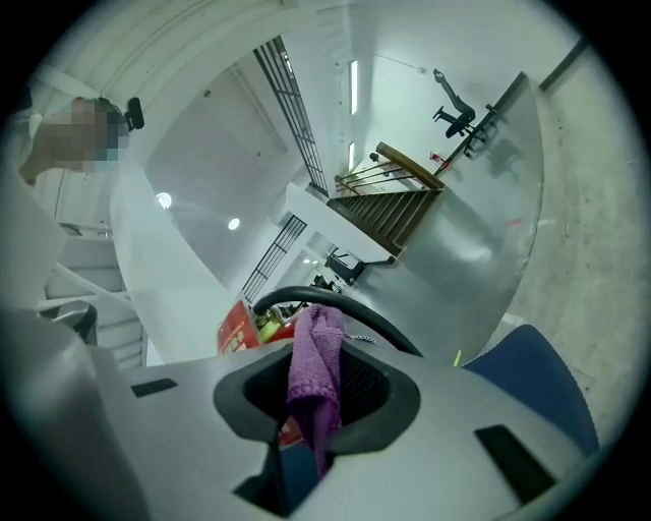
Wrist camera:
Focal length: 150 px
the purple cloth at (317, 365)-the point at (344, 276) closer to camera	purple cloth at (317, 365)
estimated depth of the red fire extinguisher at (237, 329) (meters)	0.15
the point at (372, 271) depth (meters)	2.92
the point at (218, 212) or the point at (335, 136) farther away	point at (218, 212)
3D dist the red fire extinguisher at (237, 329) to the point at (344, 276) (meters)	4.30
which nearer the point at (232, 175) vs the point at (410, 136)	point at (410, 136)
the point at (220, 158) depth estimate (meters)	3.50
